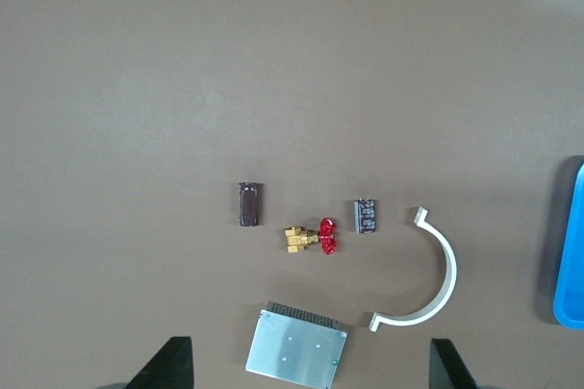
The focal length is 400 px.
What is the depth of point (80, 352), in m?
0.616
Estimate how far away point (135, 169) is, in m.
0.584
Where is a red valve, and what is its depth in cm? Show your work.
Location: (327, 227)
Edges: (328, 218), (328, 254)
Apparent size = 254 - 218 = 36 px
Real size ≈ 5.0 cm
Distance from the camera = focal length * real size / apparent size = 400 * 5.0 / 36 = 55.6 cm
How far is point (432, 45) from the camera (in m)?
0.573
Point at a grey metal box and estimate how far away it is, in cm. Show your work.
Location: (297, 343)
Edges: (254, 335), (339, 358)
Apparent size = sqrt((339 - 254)^2 + (358 - 335)^2) = 88 px
Real size ≈ 12.9 cm
Distance from the camera = focal length * real size / apparent size = 400 * 12.9 / 88 = 58.6 cm
